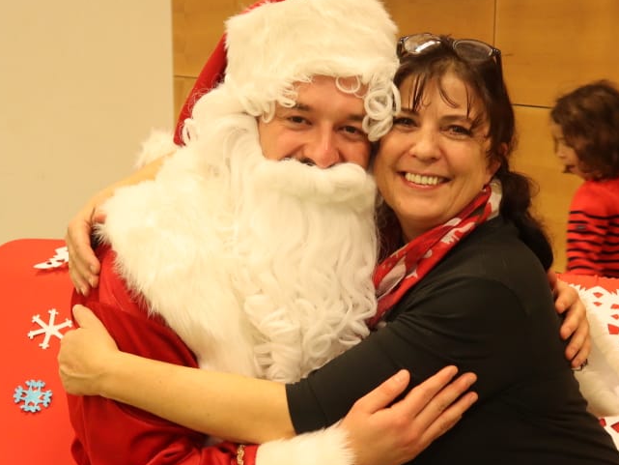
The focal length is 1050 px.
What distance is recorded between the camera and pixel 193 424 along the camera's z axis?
59.6 inches

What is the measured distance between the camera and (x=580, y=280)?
2301 millimetres

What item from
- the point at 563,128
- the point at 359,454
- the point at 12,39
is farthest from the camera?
the point at 12,39

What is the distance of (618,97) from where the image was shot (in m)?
3.03

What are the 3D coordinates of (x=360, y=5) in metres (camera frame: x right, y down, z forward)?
(0.08, -0.38, 1.79)

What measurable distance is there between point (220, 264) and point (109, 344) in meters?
0.21

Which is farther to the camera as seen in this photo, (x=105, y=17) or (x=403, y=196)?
(x=105, y=17)

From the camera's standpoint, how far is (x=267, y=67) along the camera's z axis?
1.71 metres

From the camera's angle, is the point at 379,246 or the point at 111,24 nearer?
the point at 379,246

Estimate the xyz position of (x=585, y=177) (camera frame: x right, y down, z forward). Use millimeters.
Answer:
(806, -158, 3119)

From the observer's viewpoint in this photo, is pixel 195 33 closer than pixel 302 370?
No

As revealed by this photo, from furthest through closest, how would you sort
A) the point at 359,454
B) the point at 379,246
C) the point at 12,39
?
1. the point at 12,39
2. the point at 379,246
3. the point at 359,454

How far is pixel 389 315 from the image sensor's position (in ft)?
5.39

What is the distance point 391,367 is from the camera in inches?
59.6

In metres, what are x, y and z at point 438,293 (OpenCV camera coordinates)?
(0.19, 0.09, 1.54)

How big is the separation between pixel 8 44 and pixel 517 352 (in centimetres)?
436

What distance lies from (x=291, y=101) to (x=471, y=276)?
16.2 inches

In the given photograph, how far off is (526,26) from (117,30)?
2715mm

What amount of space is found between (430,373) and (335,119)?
446 mm

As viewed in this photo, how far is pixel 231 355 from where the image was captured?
5.23 ft

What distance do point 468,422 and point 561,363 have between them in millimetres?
182

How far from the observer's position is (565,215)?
3.61 metres

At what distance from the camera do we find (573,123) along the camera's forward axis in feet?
10.0
